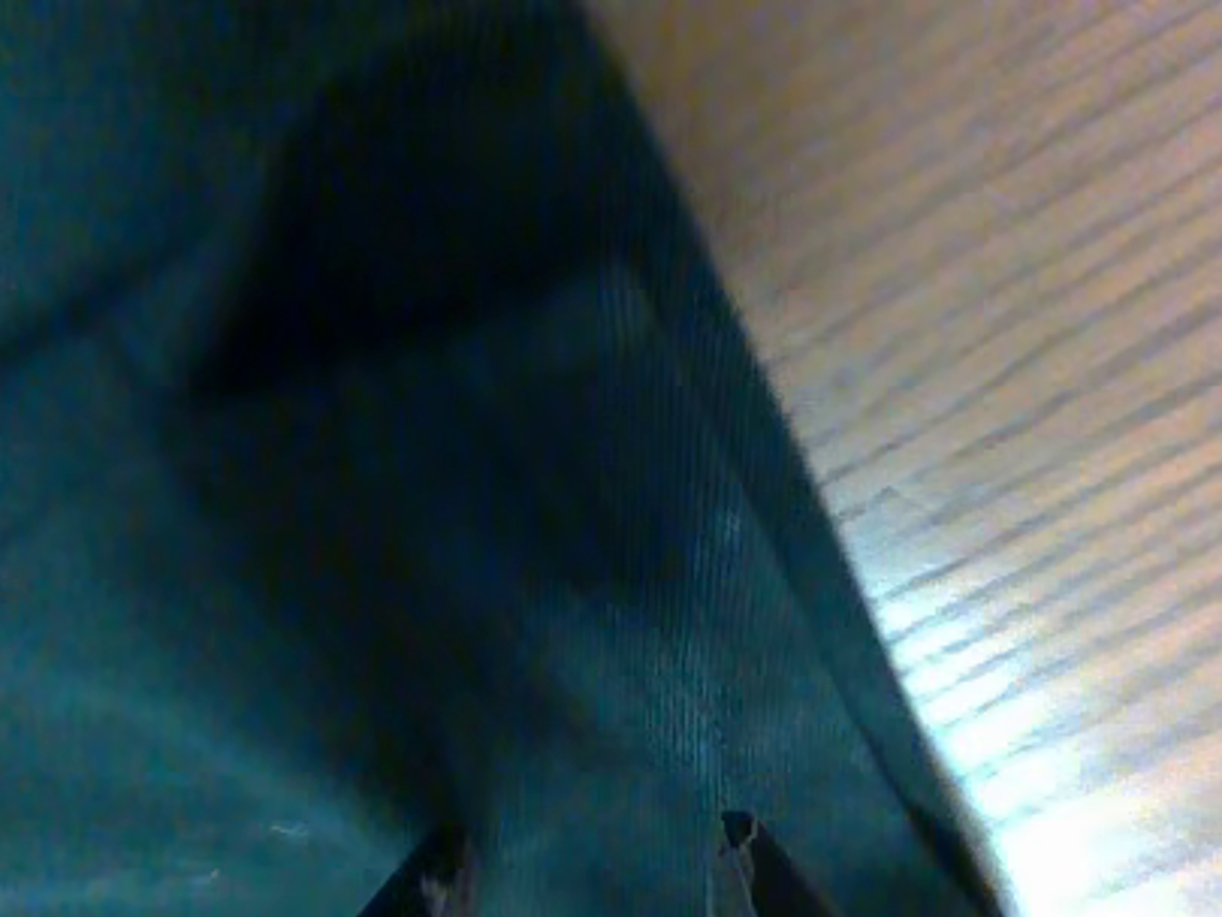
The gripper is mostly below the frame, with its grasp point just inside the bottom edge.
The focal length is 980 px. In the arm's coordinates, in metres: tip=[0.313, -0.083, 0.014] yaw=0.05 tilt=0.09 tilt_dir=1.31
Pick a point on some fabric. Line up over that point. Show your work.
Fabric: pixel (230, 538)
Going straight down, the gripper lands at: (582, 750)
Error right in the image: about -0.039 m
Error up in the image: about 0.028 m
Image right, in the arm's axes = (cos(yaw), sin(yaw)) = (cos(0.05), sin(0.05)) = (0.999, 0.050)
Image up, in the arm's axes = (-sin(yaw), cos(yaw)) = (-0.050, 0.999)
Move = error right * image right + error up * image up = -0.039 * (0.999, 0.050) + 0.028 * (-0.050, 0.999) = (-0.040, 0.026) m
Target = tip + move = (0.313, -0.083) + (-0.040, 0.026) = (0.273, -0.057) m
Distance to move = sqrt((-0.040)^2 + 0.026^2) = 0.048 m
Lined up to begin with (within 0.02 m)? 0.048 >= 0.02, so no
